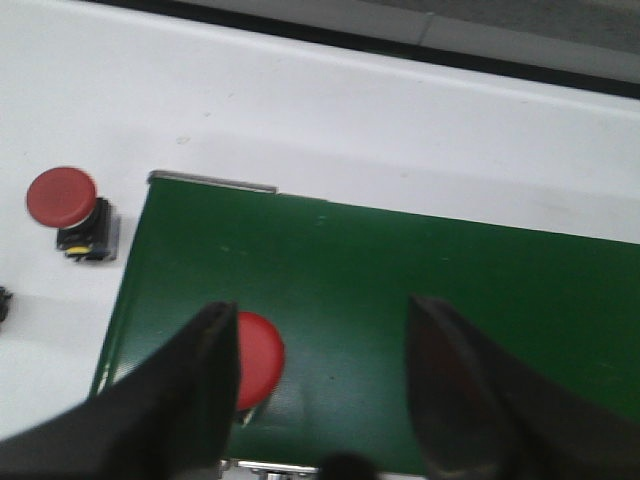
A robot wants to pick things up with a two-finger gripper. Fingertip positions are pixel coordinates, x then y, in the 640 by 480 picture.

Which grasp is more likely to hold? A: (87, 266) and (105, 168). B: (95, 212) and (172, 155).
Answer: A

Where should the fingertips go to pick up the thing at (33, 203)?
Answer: [[35, 246], [118, 184]]

